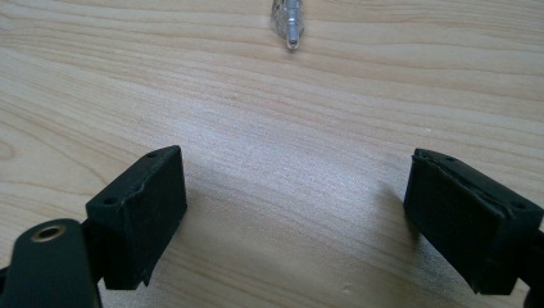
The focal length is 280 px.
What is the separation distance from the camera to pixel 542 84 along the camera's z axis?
12.6cm

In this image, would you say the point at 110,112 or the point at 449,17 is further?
the point at 449,17

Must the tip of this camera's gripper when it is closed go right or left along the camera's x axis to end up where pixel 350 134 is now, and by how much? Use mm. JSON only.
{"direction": "right", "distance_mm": 24}

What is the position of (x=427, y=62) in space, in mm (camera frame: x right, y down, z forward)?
(75, -44, 131)

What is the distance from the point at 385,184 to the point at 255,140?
2.05 inches

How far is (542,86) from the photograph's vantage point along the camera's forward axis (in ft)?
0.410

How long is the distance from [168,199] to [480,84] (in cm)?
14.0

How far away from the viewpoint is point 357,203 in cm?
10.0

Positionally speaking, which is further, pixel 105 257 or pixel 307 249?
pixel 307 249

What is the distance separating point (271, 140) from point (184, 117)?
0.038 meters

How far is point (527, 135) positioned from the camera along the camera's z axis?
0.113 meters

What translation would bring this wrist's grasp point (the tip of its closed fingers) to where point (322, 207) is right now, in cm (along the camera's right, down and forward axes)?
(1.0, 1.1, -1.3)

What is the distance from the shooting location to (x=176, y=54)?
0.436 ft

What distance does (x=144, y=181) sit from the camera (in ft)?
0.222

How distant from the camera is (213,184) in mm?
103

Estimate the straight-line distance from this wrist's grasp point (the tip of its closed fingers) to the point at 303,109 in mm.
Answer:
28

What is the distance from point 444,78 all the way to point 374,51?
3.4 cm

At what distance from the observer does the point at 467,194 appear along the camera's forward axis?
65 millimetres

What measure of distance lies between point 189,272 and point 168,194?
0.029 m

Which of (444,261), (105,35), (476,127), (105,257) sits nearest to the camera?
(105,257)

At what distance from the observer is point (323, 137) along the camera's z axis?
0.113 meters

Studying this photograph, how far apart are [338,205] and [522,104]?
0.318ft

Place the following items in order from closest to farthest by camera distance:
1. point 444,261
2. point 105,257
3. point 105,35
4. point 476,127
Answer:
point 105,257
point 444,261
point 476,127
point 105,35

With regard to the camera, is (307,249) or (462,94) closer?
(307,249)

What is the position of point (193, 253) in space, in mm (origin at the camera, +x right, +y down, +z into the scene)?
(-26, 33, 92)

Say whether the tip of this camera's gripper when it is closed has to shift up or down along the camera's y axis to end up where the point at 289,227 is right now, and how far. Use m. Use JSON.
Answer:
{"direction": "down", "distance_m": 0.017}

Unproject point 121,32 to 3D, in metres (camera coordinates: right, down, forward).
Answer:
(-0.076, -0.062, 0.140)
